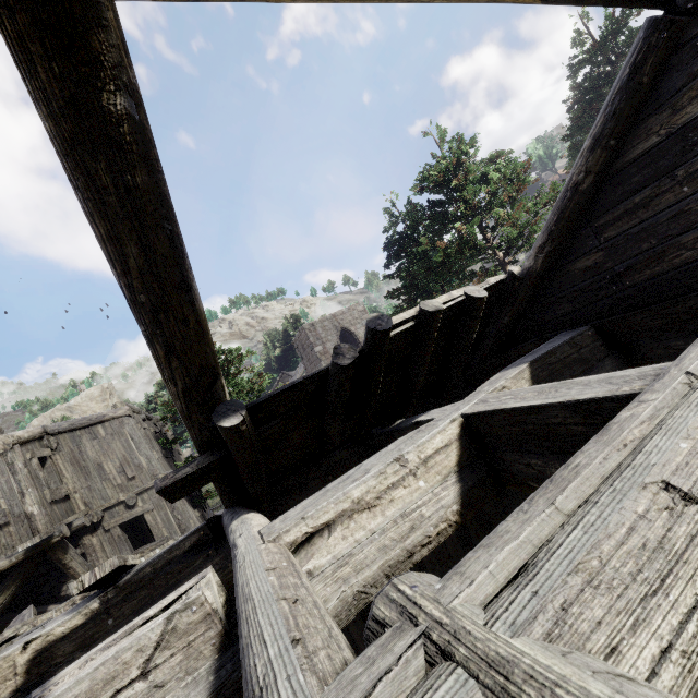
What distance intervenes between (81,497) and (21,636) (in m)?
8.31

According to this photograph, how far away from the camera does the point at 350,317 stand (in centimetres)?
2969

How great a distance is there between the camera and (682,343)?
3693mm

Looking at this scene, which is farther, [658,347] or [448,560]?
[448,560]

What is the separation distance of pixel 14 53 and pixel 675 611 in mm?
2921

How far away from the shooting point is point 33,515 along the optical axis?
27.9 feet

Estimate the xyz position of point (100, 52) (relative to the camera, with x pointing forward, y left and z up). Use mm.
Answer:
(1525, 1084, 1294)

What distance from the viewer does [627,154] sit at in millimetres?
3689

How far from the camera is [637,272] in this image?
3932 millimetres

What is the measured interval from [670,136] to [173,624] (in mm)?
5754

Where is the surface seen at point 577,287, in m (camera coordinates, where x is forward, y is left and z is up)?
(4.54, -2.97, 0.80)

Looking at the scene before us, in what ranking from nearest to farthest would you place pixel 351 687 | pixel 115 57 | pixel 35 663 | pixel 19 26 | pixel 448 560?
pixel 351 687, pixel 19 26, pixel 115 57, pixel 35 663, pixel 448 560

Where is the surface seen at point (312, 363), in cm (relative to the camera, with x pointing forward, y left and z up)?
(2962, 310, -125)

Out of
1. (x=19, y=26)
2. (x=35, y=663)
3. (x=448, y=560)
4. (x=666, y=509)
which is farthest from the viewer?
(x=448, y=560)

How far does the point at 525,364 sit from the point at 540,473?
137 centimetres

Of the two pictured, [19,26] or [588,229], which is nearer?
[19,26]

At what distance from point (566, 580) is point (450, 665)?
373 mm

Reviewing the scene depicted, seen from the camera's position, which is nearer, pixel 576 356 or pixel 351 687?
pixel 351 687

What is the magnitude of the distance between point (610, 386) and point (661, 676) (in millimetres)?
1689

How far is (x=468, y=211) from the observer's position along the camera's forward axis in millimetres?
10938

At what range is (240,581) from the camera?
2018 millimetres

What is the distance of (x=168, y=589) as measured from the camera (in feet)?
13.6

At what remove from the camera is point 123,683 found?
2.01 meters
